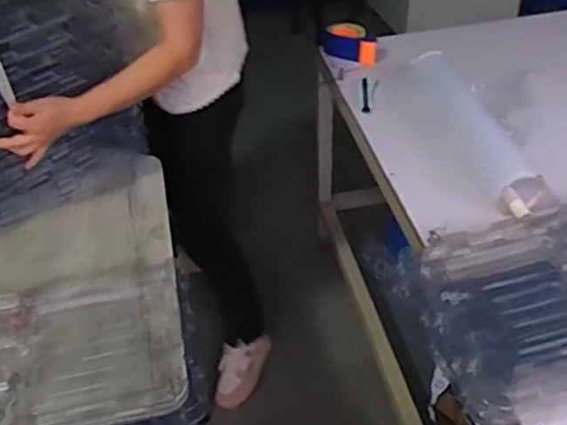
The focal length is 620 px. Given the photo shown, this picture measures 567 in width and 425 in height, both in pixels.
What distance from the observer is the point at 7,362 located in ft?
2.67

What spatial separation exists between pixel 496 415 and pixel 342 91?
0.77 meters

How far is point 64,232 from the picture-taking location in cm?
99.9

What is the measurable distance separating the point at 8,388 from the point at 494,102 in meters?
1.02

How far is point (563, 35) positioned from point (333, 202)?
27.08 inches

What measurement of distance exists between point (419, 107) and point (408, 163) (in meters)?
0.16

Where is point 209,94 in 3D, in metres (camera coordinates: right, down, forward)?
(-0.148, -0.231, 1.210)

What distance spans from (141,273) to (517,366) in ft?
1.73

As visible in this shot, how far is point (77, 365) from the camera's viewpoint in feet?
2.65

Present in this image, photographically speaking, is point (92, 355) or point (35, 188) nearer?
point (92, 355)

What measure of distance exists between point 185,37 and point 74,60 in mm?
182

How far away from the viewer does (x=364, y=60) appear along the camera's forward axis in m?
1.43

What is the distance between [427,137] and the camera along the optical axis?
4.081ft

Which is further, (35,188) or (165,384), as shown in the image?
(35,188)

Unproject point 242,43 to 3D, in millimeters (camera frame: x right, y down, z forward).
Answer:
(-83, -332, 1221)

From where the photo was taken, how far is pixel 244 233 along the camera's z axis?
1.50m

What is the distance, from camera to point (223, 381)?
58.10 inches

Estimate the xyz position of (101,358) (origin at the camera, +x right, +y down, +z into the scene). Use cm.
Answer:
(-24.7, 19.8, 81.8)

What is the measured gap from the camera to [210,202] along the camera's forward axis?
1.44m

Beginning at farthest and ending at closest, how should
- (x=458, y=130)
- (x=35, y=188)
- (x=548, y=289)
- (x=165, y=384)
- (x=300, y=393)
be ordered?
(x=300, y=393), (x=458, y=130), (x=35, y=188), (x=548, y=289), (x=165, y=384)

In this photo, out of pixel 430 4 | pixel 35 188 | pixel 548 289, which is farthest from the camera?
pixel 430 4

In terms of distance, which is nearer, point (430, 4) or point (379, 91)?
point (379, 91)

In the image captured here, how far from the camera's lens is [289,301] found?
5.054 feet
